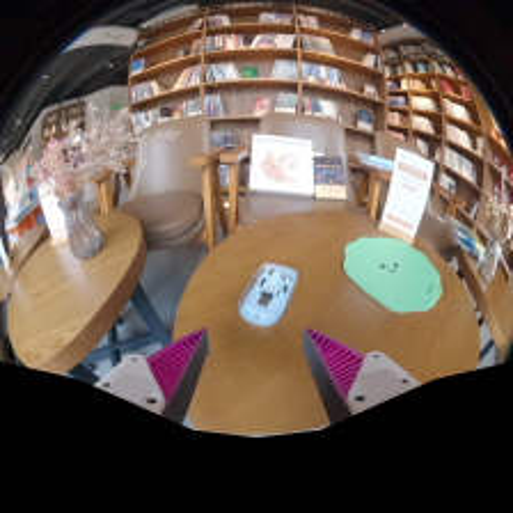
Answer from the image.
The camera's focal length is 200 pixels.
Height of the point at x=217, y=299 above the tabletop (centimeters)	0.0
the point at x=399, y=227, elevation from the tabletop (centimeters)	2.5
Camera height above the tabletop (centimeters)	21.8
